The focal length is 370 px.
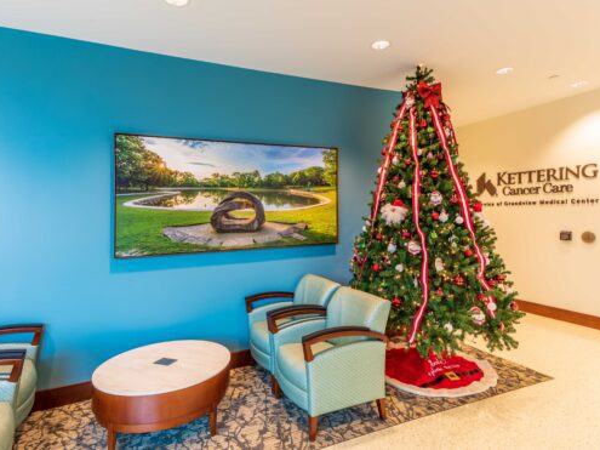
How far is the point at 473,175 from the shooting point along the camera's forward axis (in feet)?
20.9

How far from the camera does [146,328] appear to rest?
11.0 feet

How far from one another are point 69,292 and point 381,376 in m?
2.63

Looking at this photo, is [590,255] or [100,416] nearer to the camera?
[100,416]

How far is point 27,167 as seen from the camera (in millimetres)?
2948

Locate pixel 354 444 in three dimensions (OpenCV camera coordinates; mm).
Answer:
(370, 1489, 2496)

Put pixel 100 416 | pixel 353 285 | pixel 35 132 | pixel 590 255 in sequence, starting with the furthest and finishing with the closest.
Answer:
pixel 590 255, pixel 353 285, pixel 35 132, pixel 100 416

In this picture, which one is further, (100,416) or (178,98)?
(178,98)

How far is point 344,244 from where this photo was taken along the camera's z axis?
431 cm

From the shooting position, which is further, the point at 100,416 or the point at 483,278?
the point at 483,278

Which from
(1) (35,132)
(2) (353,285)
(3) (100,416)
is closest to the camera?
(3) (100,416)

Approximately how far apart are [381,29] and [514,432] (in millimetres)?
3181

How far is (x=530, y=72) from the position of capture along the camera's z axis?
3950mm

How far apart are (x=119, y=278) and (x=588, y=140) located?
5.73m

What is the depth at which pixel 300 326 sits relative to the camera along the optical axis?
3.16 meters

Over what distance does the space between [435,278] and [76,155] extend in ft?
10.5

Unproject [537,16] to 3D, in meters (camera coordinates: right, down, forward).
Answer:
(1.81, -1.59, 2.81)

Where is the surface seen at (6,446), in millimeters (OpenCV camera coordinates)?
(-1554, 1175, 1940)

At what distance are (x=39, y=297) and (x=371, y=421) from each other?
2.82 metres

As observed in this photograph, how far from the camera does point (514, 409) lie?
2883 mm

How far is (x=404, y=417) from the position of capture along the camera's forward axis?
281cm

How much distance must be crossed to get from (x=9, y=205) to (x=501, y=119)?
20.8 feet

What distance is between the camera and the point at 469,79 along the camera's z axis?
413 cm
